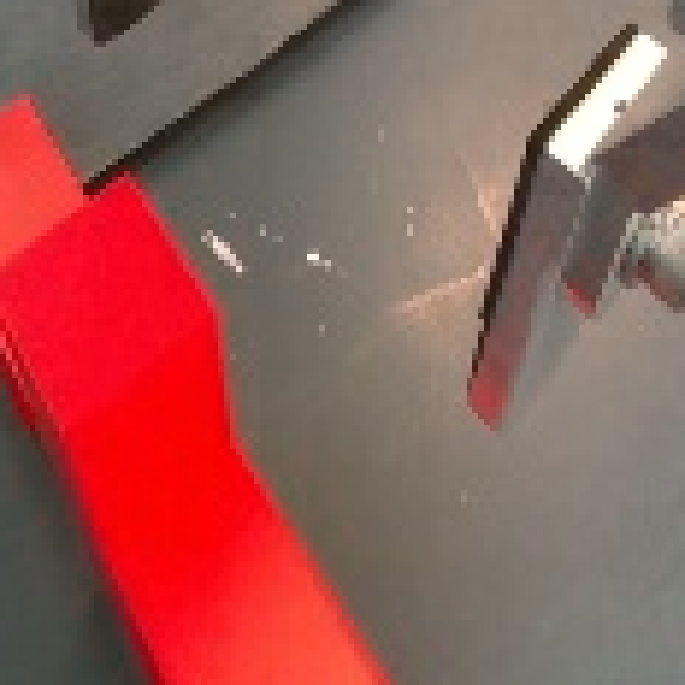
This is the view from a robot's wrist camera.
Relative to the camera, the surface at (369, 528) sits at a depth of 24.8 centimeters.
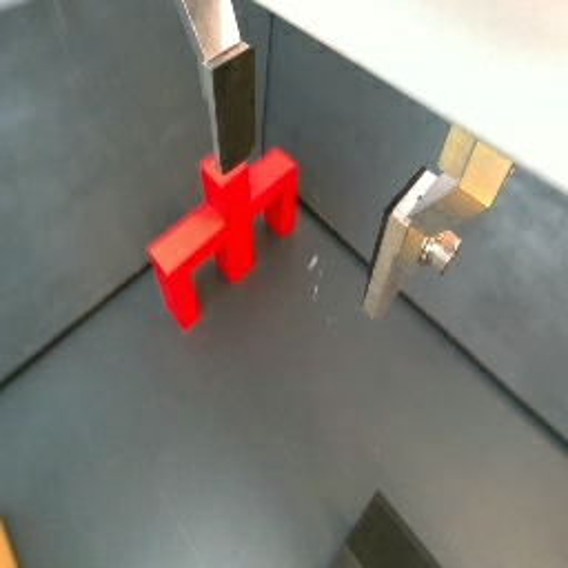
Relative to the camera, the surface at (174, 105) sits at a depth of 38.0 centimeters.
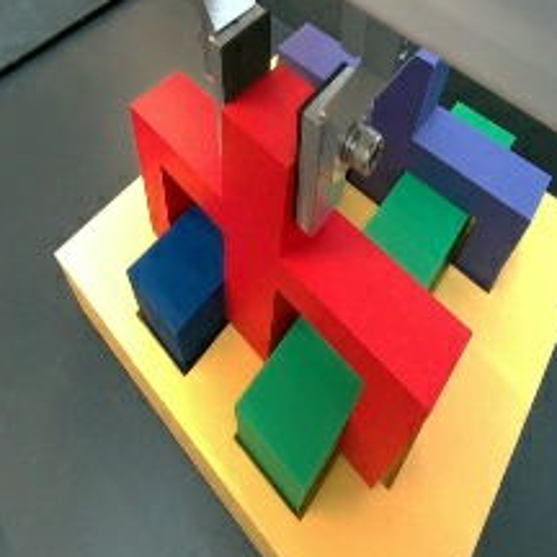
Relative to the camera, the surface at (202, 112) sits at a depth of 17.6 centimeters.
